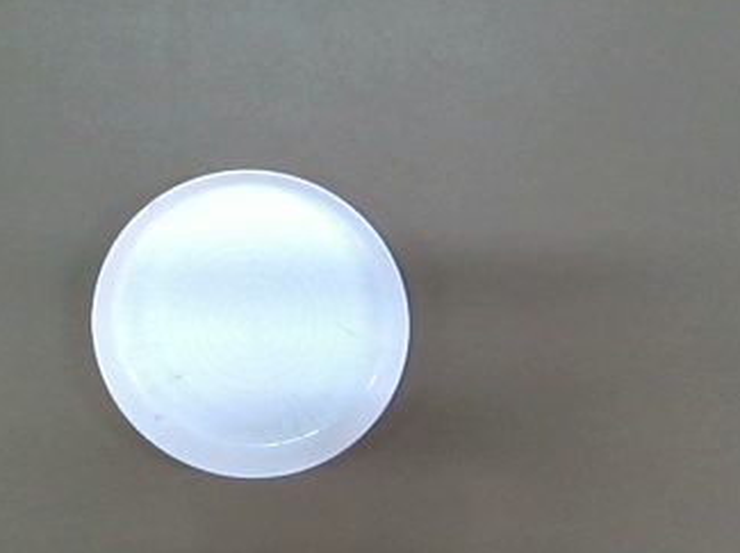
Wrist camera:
### what depth is the spot at 433,435 at
Answer in a sentence.
The spot at 433,435 has a depth from the camera of 54.5 cm.

### what depth is the spot at 390,463 at
Answer in a sentence.
The spot at 390,463 has a depth from the camera of 54.6 cm.

### what depth is the spot at 640,365 at
Answer in a sentence.
The spot at 640,365 has a depth from the camera of 54.4 cm.

### what depth is the spot at 306,328 at
Answer in a sentence.
The spot at 306,328 has a depth from the camera of 52.8 cm.

### what depth is the spot at 554,39 at
Answer in a sentence.
The spot at 554,39 has a depth from the camera of 51.3 cm.

### what depth is the spot at 285,176 at
Answer in a sentence.
The spot at 285,176 has a depth from the camera of 50.1 cm.

### Find the distance between the spot at 554,39 and the spot at 285,176. Answer in a sentence.
From the spot at 554,39 to the spot at 285,176 it is 17.2 cm.

